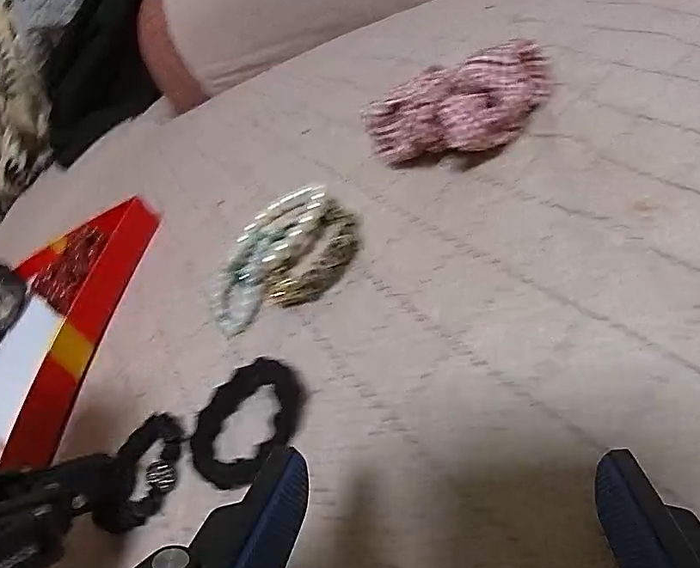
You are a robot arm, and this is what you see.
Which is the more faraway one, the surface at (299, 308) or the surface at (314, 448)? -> the surface at (299, 308)
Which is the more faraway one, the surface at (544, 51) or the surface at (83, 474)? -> the surface at (544, 51)
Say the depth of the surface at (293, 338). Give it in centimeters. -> 22.6 centimetres
